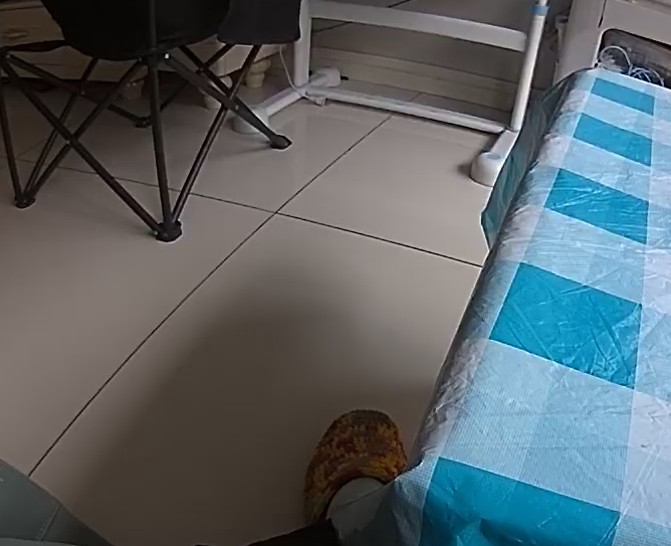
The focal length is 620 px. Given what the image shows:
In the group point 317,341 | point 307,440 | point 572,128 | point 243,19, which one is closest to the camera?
point 572,128

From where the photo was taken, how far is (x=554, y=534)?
152 mm

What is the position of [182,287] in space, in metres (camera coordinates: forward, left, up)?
(0.963, 0.244, -0.016)

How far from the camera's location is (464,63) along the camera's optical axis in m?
1.561

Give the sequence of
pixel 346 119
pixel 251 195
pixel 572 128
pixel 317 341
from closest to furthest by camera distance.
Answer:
pixel 572 128, pixel 317 341, pixel 251 195, pixel 346 119

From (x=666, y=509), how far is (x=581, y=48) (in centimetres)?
128.6

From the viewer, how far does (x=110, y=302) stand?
0.937 metres

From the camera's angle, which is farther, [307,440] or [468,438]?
[307,440]

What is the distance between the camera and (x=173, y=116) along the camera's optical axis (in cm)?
149.9

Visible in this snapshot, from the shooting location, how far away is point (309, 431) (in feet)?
2.422

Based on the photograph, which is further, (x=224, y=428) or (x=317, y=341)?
(x=317, y=341)

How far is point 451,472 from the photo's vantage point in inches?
6.60

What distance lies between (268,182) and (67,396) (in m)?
0.618

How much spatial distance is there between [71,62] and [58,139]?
346 millimetres

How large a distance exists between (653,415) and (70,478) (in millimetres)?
681

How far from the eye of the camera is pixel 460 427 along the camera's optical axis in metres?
0.180

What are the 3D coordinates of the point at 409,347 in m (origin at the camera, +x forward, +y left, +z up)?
(0.861, -0.103, -0.104)

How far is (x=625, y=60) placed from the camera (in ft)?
3.983

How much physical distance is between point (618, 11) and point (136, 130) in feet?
3.680

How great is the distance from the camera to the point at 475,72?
155.3cm

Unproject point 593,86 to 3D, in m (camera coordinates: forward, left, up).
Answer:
(0.478, -0.208, 0.165)

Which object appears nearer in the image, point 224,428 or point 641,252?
point 641,252

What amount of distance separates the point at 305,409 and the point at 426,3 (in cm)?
117.4
